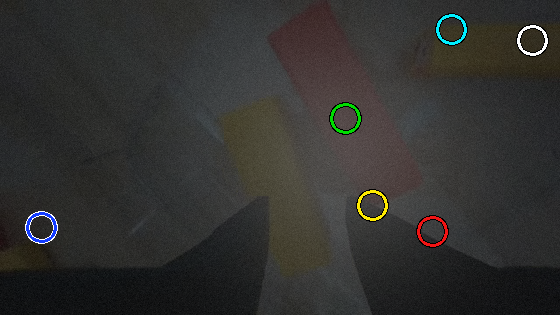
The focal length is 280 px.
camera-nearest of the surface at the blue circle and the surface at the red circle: surface at the red circle
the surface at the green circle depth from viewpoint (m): 0.100
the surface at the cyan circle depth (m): 0.082
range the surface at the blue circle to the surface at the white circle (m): 0.239
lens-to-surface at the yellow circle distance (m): 0.096
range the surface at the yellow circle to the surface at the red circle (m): 0.050
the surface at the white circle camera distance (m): 0.079
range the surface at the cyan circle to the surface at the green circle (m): 0.040
